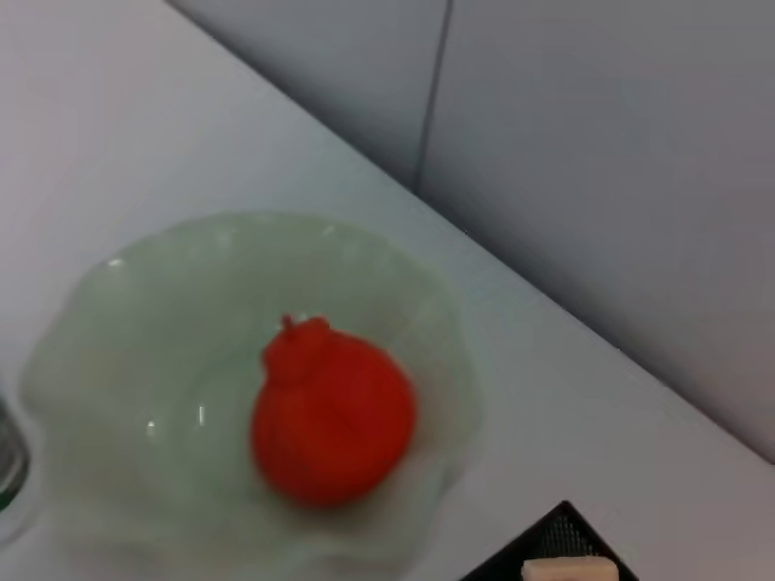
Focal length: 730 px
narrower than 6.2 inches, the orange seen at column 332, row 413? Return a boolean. True
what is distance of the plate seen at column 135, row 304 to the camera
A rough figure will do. The depth at the plate seen at column 135, row 304 is 16 inches.
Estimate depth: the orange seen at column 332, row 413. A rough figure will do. Seen from the camera, the orange seen at column 332, row 413 lies at a depth of 14 inches.
